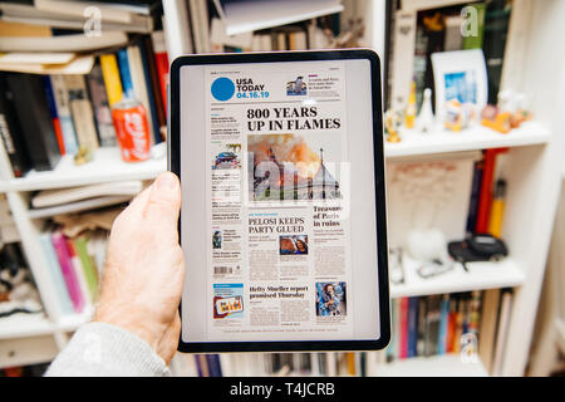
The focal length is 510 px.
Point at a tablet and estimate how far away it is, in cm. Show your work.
Pixel: (281, 201)
Edges: (271, 53), (291, 349)
Size in the image = √((291 - 271)² + (349 - 53)²) = 297 px
Actual size ≈ 25.9 cm
Distance = focal length · actual size / size in the image = 510 · 25.9 / 297 = 44.5 cm
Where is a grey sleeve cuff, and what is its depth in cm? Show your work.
Pixel: (107, 354)
Edges: (59, 353), (163, 361)
Size in the image = √((163 - 59)² + (361 - 353)²) = 104 px
Actual size ≈ 8.0 cm
Distance = focal length · actual size / size in the image = 510 · 8.0 / 104 = 39.2 cm
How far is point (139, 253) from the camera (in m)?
0.428
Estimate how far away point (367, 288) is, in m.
0.443
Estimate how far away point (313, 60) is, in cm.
44.2
